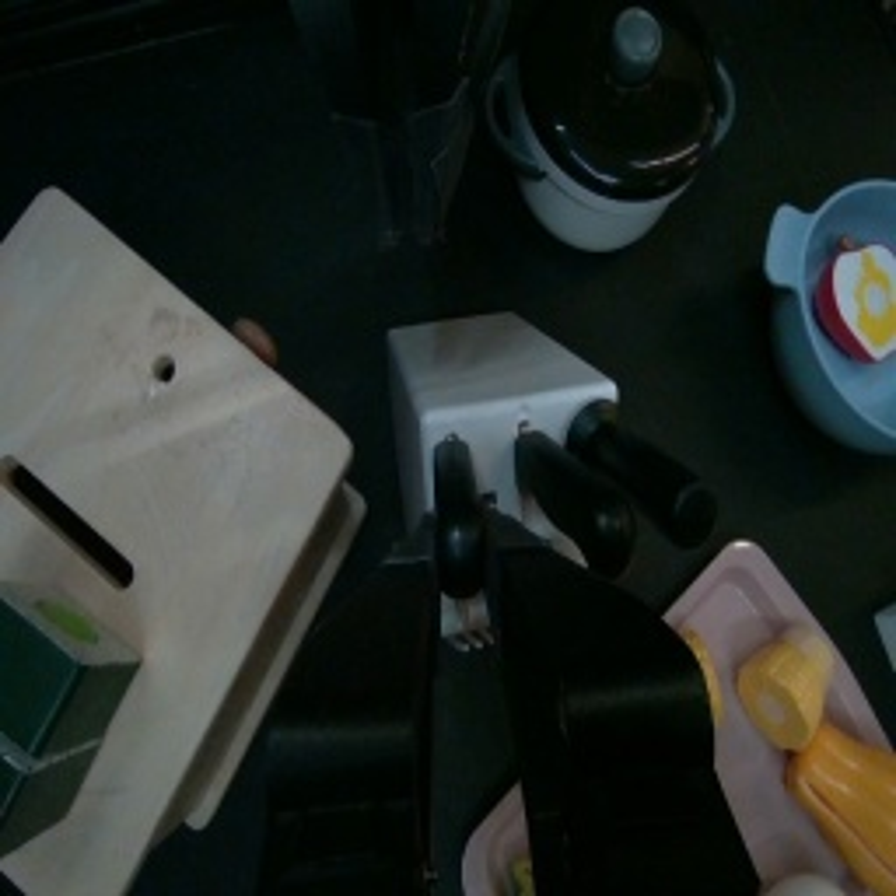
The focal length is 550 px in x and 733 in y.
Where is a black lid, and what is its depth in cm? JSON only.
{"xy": [614, 145], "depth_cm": 28.9}
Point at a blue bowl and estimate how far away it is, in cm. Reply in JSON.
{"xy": [813, 358], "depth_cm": 29.2}
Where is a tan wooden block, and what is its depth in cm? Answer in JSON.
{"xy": [159, 495], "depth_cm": 19.3}
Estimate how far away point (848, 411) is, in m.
0.289
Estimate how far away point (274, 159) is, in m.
0.339
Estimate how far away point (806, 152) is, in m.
0.378
